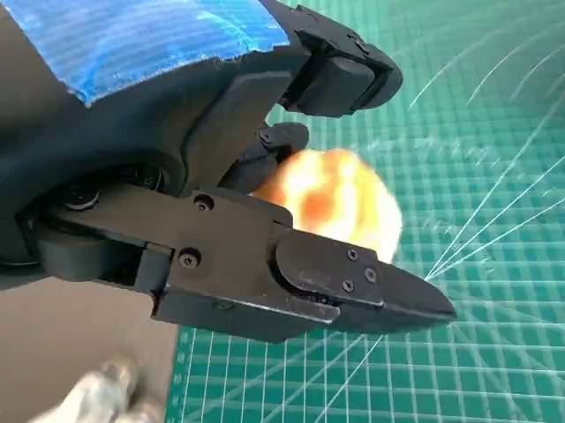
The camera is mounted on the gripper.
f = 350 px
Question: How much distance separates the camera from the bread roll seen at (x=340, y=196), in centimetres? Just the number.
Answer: 14.5

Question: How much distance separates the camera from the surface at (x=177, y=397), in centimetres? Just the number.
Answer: 17.0

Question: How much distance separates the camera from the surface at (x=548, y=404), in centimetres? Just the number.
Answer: 14.3

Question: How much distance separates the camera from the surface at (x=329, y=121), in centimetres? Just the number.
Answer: 22.5

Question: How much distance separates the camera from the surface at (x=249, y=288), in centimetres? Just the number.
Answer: 7.1

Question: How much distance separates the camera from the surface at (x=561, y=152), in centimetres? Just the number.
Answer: 18.9

